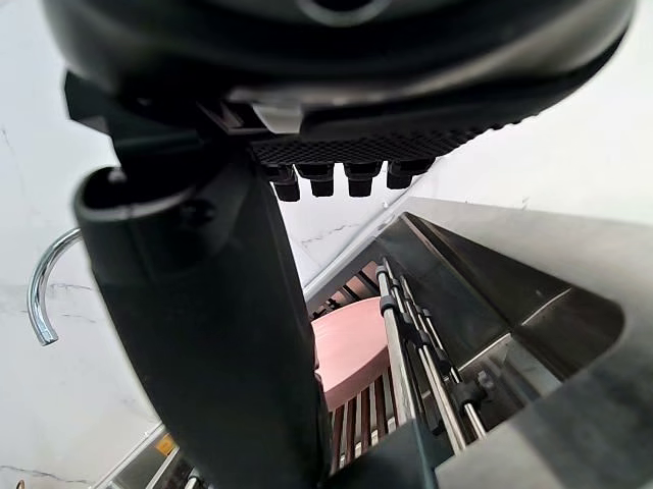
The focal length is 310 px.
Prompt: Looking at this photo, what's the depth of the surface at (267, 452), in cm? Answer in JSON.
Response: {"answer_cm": 6.9}

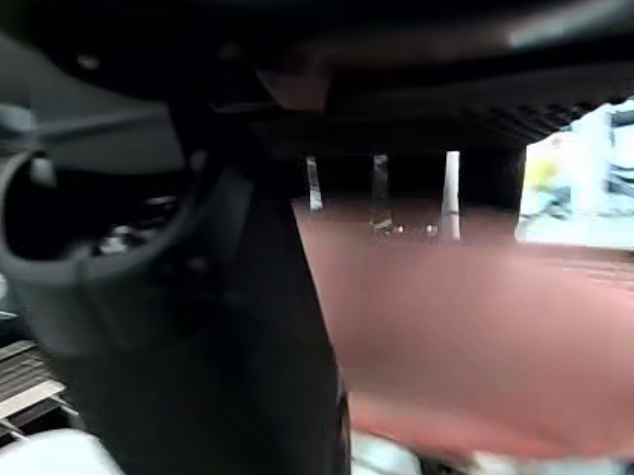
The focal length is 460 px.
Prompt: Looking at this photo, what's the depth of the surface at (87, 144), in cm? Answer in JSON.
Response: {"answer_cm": 5.2}

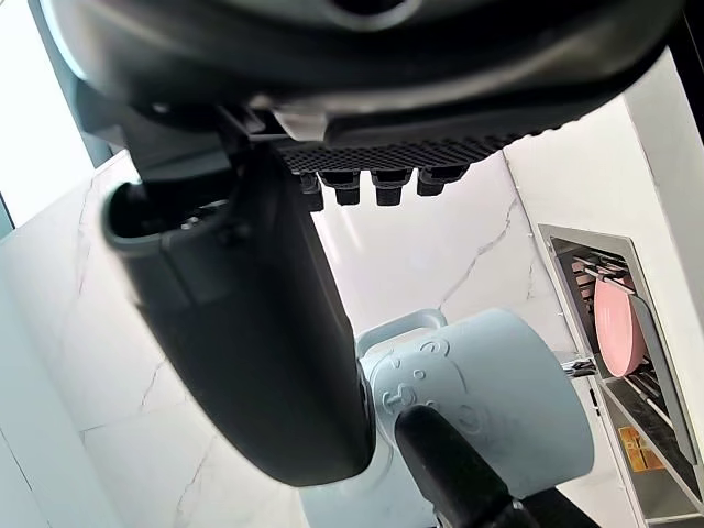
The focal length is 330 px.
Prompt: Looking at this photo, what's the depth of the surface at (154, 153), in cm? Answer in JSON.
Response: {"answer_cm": 4.9}

